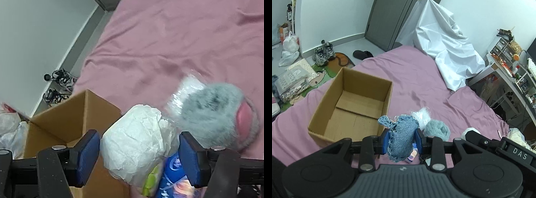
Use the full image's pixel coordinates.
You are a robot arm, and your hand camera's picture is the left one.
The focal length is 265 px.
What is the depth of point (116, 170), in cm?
12.6
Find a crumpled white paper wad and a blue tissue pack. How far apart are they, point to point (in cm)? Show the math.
Crumpled white paper wad: pixel (135, 147), depth ~ 12.6 cm
Blue tissue pack: pixel (175, 179), depth ~ 29.4 cm
Offset in the image plane ~ 10.1 cm
Depth offset = 29.4 - 12.6 = 16.8 cm
Total distance = sqrt(offset in the image plane**2 + depth offset**2) = sqrt(10.1**2 + 16.8**2) = 19.6 cm
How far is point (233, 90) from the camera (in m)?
0.277
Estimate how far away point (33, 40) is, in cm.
143.5
